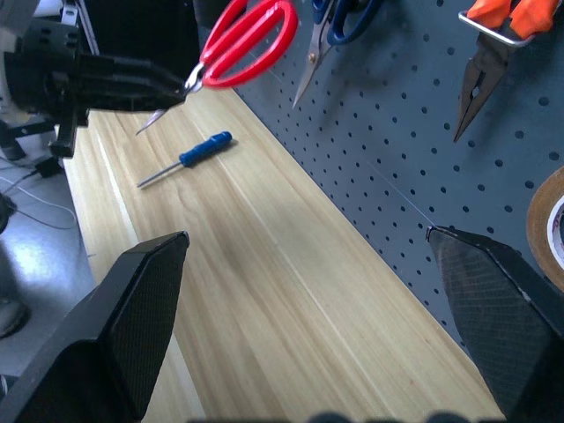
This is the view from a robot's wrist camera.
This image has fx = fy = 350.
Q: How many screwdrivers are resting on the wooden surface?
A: There is one screwdriver resting on the wooden surface.
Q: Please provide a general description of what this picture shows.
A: The picture shows a wooden workbench with a screwdriver on it beside a dark perforated pegboard holding hand tools and a roll of tape, while a robotic gripper at the left is next to a pair of red-handled scissors and two dark gripper fingers frame the foreground.
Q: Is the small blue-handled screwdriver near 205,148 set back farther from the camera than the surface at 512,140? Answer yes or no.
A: yes
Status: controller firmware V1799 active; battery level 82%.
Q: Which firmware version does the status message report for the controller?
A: The status message reports firmware version V1799.
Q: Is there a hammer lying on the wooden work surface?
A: No, there is no hammer lying on the wooden work surface.
